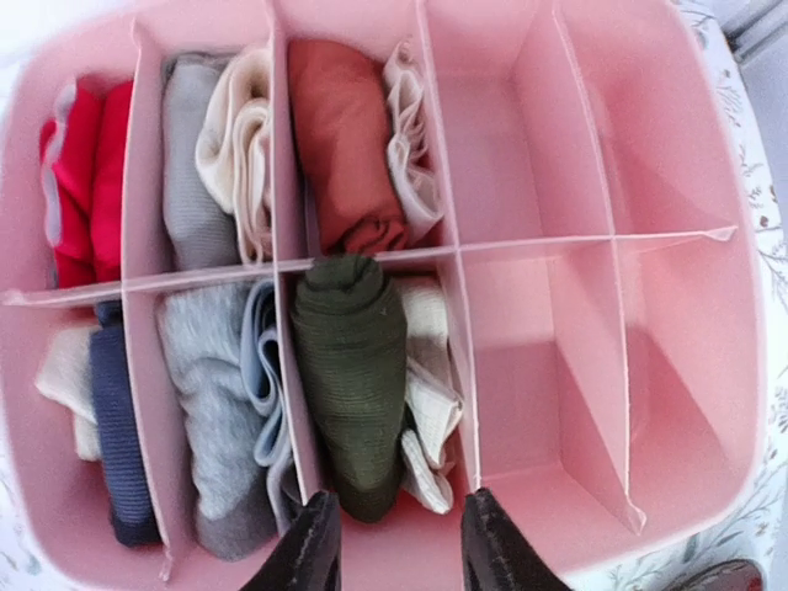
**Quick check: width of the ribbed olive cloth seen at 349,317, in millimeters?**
about 33 millimeters

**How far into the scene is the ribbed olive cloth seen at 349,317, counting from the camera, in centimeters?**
about 12.6 centimeters

